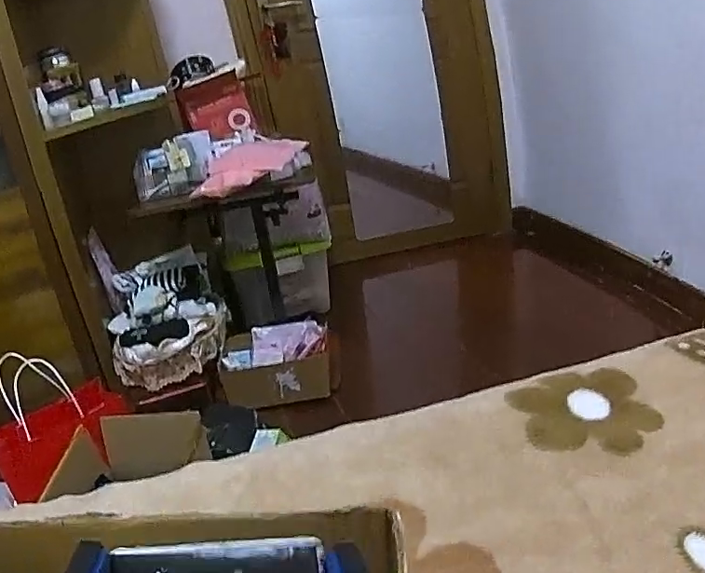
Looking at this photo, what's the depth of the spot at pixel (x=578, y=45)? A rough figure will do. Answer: 1.63 m
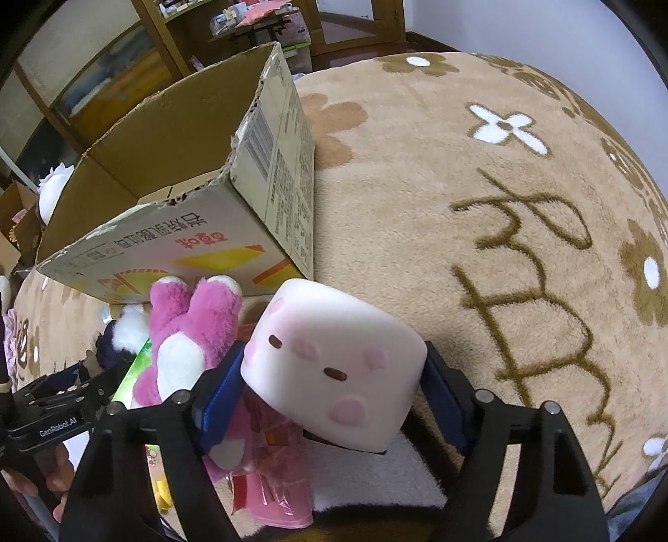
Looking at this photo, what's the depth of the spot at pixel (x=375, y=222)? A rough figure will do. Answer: 0.18 m
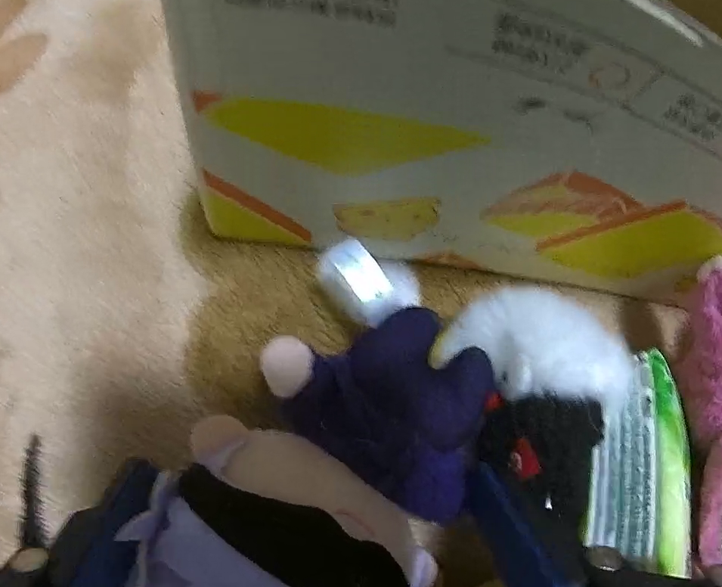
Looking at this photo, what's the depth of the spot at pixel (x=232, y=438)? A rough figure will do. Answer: 0.10 m
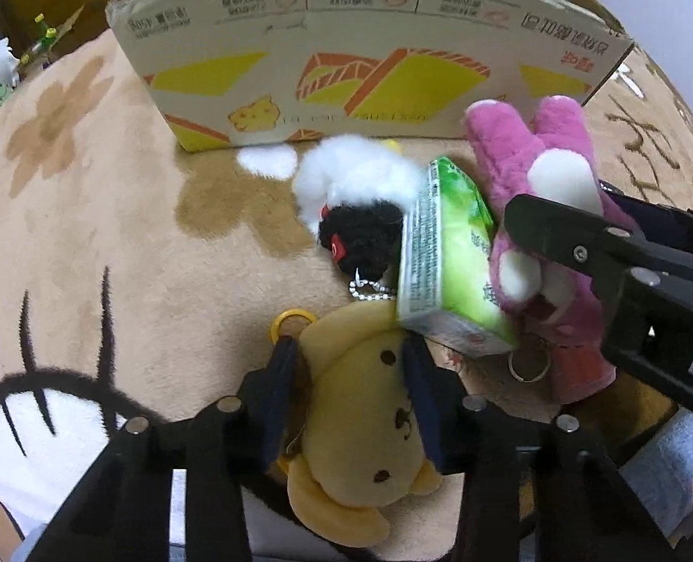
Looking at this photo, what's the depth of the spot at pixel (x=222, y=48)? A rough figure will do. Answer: 0.09 m
